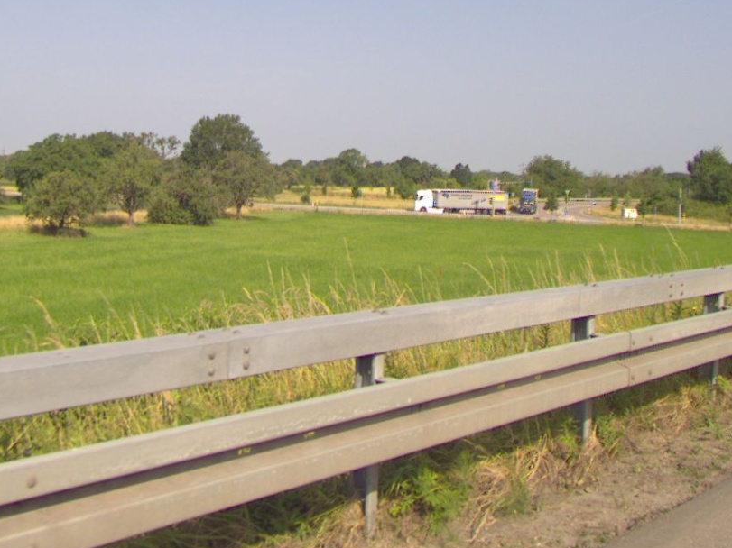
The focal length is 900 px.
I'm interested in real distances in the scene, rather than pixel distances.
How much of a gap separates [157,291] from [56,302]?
254 inches

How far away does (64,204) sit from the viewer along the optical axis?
75.3m

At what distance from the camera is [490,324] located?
3736cm

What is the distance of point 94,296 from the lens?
38506mm

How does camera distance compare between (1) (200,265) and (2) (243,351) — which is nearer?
(2) (243,351)

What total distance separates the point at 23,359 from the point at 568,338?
21.1 meters

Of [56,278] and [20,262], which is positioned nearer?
[56,278]

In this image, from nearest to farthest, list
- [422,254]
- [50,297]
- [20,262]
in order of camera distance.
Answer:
[50,297]
[20,262]
[422,254]

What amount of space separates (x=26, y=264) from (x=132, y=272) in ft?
20.2

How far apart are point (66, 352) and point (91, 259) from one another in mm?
28283

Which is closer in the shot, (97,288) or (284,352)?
(284,352)

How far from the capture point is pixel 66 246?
63.4m

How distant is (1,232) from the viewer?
75261 mm

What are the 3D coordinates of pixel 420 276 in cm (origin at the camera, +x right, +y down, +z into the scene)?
(311, 9, 5674)

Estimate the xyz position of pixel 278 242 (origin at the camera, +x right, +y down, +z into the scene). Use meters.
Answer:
(-7.70, -2.56, 76.97)

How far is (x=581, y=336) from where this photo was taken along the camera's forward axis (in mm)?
9602

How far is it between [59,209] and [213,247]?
56.7 ft

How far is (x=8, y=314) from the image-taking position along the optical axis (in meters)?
33.0

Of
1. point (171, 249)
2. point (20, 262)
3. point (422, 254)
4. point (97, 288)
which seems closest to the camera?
point (97, 288)

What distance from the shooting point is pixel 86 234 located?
74.6 meters

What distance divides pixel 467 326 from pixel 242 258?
89.5 ft

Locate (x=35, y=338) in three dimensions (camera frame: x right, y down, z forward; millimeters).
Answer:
(-11024, 2126, 28902)

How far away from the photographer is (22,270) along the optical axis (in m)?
46.3
